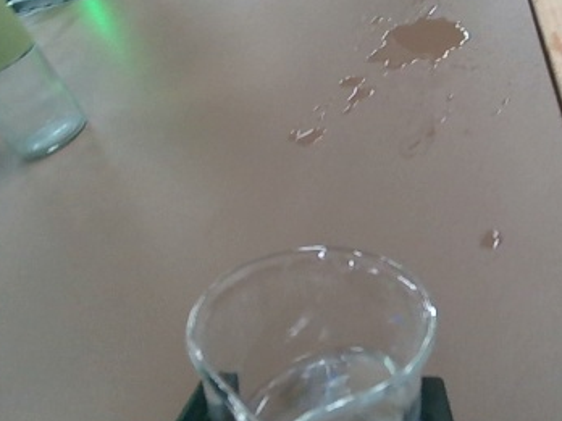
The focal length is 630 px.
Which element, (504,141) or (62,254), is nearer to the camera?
(504,141)

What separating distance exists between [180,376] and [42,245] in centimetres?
19.8

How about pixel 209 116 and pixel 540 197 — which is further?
pixel 209 116

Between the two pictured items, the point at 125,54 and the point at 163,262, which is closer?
the point at 163,262

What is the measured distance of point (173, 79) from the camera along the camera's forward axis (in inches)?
24.10

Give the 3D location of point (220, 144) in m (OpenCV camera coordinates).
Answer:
(-0.044, -0.050, 0.480)

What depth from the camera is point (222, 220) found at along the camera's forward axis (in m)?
0.405

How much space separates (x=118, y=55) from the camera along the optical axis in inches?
28.61

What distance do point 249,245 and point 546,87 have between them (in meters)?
0.210

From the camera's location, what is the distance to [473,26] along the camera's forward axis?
46.8 centimetres

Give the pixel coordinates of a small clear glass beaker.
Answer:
[312, 399]

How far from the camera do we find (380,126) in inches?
16.36

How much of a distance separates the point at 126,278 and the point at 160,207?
65mm

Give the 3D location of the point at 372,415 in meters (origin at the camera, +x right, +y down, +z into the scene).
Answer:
(0.023, 0.052, 0.158)

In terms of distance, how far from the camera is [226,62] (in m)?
0.595

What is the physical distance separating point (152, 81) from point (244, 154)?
0.708 feet

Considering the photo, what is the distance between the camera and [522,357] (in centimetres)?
24.7

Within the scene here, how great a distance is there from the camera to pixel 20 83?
556 millimetres
